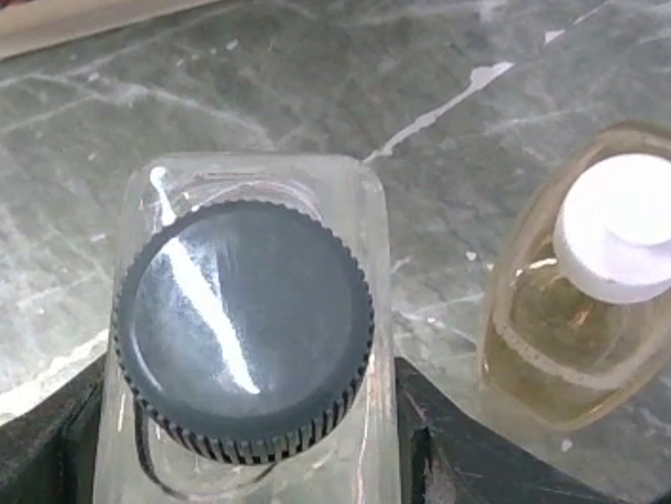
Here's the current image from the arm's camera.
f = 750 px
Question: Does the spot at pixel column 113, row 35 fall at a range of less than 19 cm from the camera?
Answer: no

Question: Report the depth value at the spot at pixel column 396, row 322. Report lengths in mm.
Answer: 352 mm

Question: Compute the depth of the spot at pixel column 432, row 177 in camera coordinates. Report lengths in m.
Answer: 0.367 m

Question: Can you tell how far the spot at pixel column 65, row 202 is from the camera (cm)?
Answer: 40.1 cm

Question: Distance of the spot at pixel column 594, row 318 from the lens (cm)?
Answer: 18.4 cm

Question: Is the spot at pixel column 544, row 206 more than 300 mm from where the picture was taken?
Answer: no

